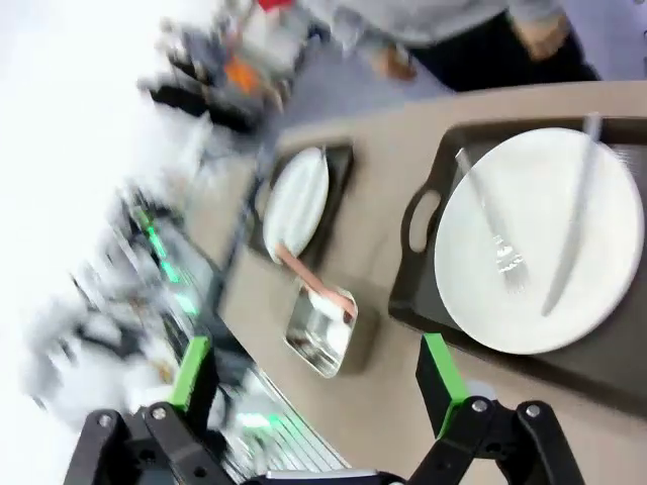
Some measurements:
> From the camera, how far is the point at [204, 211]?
2354 mm
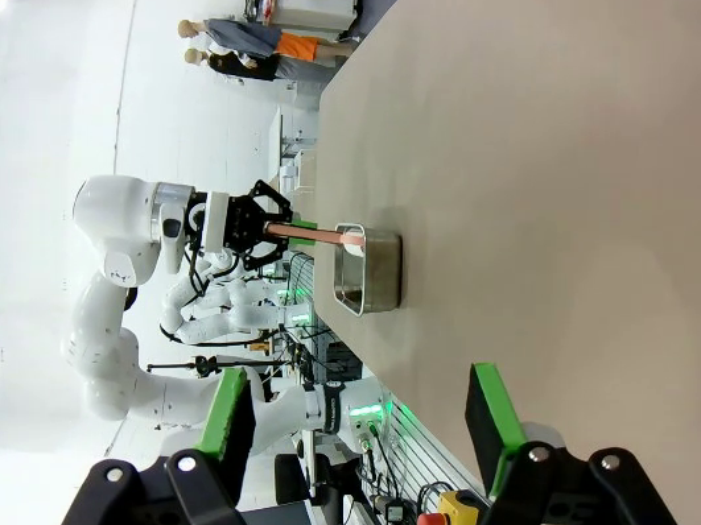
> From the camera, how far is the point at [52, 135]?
3725 mm
